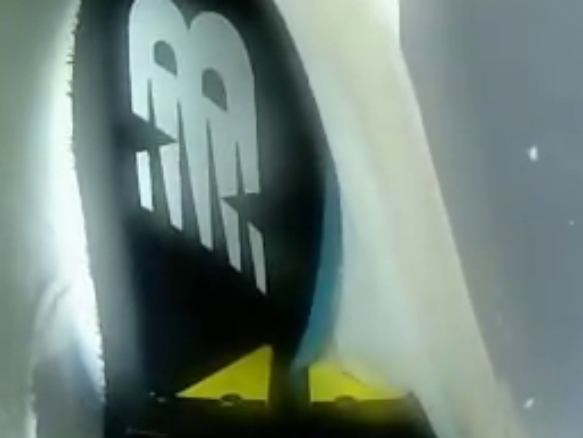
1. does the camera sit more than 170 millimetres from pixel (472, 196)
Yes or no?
no
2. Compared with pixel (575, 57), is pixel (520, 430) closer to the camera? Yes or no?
no
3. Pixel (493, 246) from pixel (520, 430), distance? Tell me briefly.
Best guess: 68 millimetres.
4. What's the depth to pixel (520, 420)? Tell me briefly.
Approximately 135 millimetres.
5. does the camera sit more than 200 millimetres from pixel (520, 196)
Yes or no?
no
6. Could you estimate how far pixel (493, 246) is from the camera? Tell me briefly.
Maybe 123 millimetres.
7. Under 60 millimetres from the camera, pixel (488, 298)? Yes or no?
no
